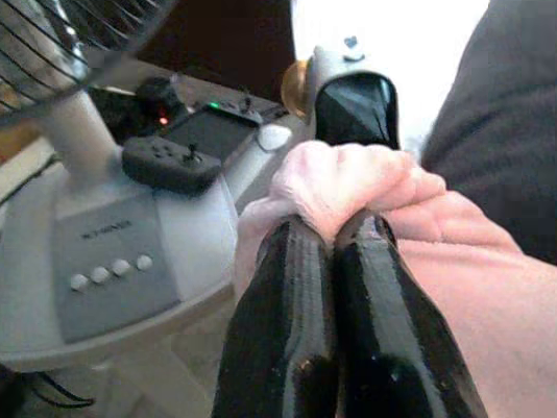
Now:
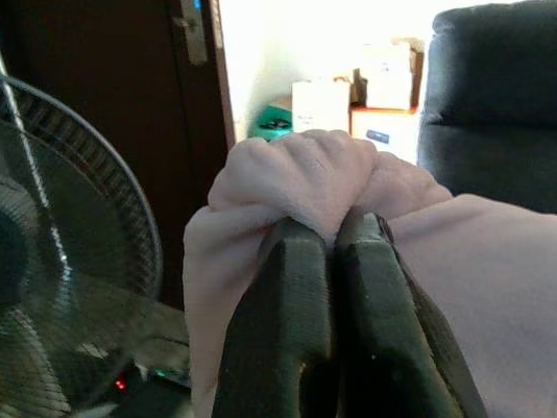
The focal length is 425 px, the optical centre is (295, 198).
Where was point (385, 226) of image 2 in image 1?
on the gripper
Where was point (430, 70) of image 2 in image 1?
out of view
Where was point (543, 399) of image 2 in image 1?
moved
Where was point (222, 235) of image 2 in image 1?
moved
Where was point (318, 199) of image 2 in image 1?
moved
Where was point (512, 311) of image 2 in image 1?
moved
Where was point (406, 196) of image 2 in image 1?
moved
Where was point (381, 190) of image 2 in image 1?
moved
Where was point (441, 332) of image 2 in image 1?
on the gripper
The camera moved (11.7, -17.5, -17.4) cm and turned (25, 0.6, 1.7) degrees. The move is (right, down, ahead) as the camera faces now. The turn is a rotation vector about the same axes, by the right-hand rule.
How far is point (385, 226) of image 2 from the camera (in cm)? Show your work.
Match in image 1: it moves with the camera, so can't triangulate
Depth ≈ 8.8 cm
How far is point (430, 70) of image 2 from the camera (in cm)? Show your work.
Match in image 1: out of view, so can't triangulate
Depth ≈ 77.6 cm
